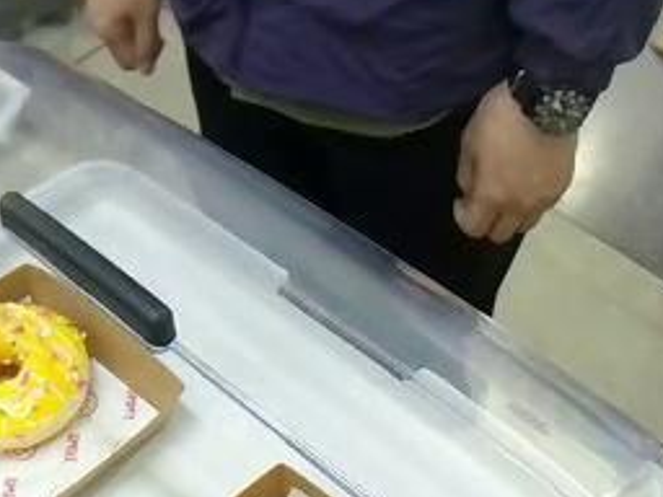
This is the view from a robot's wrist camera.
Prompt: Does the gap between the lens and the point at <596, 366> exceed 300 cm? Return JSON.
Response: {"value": false}

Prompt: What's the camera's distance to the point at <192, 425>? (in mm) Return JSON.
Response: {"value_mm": 503}

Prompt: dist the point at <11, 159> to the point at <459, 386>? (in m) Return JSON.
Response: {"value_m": 0.301}

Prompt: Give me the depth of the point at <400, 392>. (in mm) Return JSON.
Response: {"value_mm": 520}

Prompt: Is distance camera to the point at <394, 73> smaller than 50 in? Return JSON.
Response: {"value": true}

